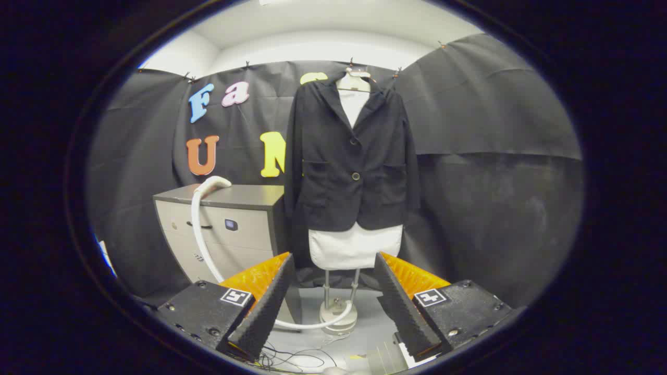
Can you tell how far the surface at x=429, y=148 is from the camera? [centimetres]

That's 71.7 cm.

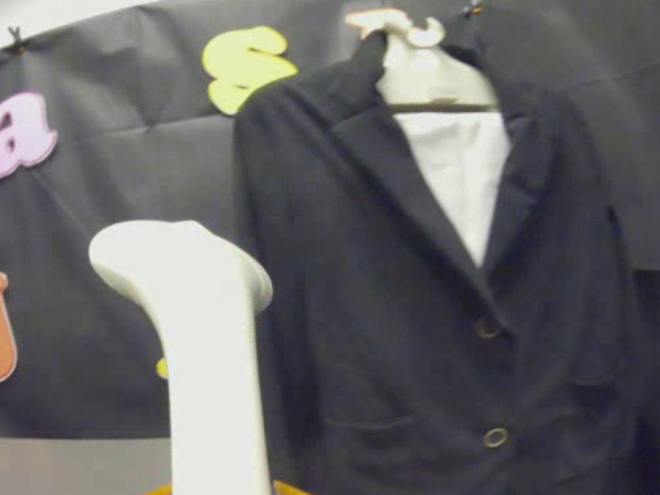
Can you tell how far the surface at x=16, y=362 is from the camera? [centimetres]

That's 73.7 cm.

